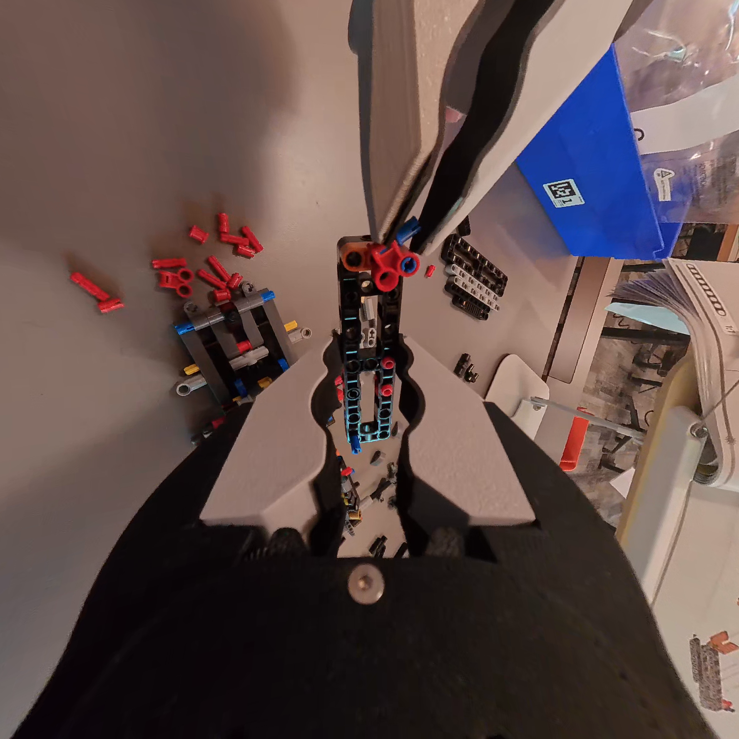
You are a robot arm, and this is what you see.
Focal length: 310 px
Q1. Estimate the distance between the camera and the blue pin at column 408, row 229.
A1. 9.4 centimetres

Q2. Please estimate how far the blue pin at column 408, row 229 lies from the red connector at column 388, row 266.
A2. 1.2 centimetres

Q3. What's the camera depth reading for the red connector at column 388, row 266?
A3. 10.0 centimetres

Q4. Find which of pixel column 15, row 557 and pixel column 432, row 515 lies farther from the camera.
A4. pixel column 15, row 557

